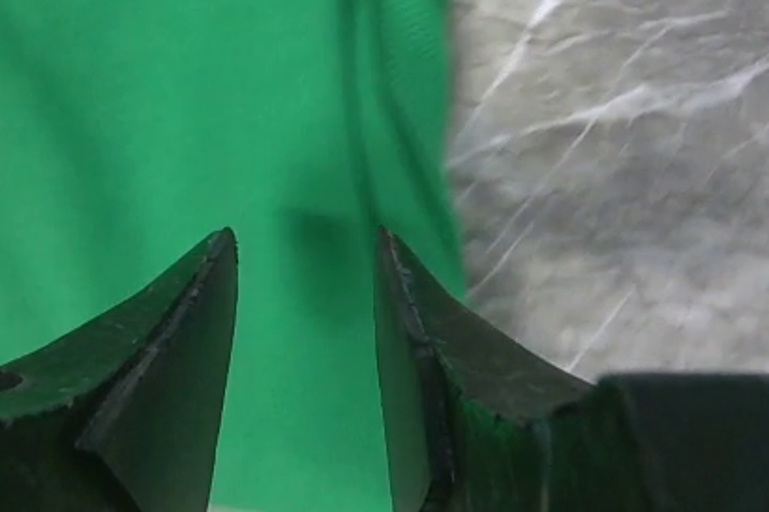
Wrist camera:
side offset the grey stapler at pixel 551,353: No grey stapler in this image.
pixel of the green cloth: 49,89
